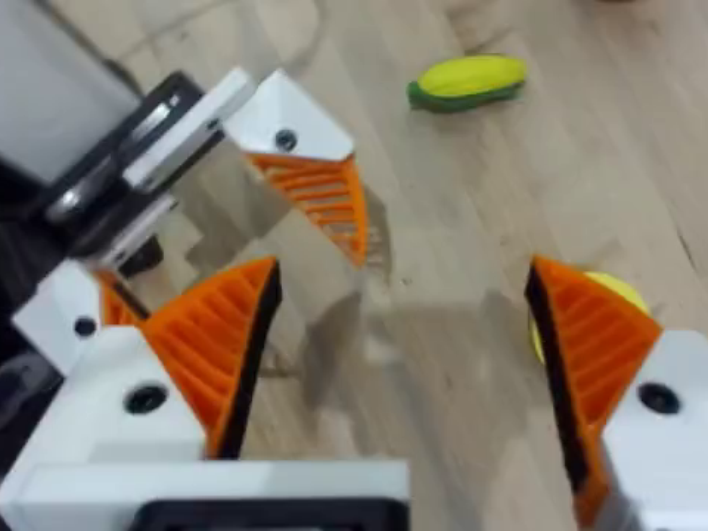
distance from camera to the spot at column 695, row 239	40 centimetres
depth to the spot at column 456, row 481	41 centimetres
the spot at column 667, row 49 camera depth	42 centimetres
the spot at column 502, row 164 range from camera	43 centimetres
distance camera to the spot at column 401, row 216	43 centimetres
the spot at column 456, row 22 camera depth	44 centimetres
the spot at column 255, row 227 depth (from camera)	44 centimetres
Euclidean the spot at column 695, row 239–the spot at column 401, row 216	23 centimetres
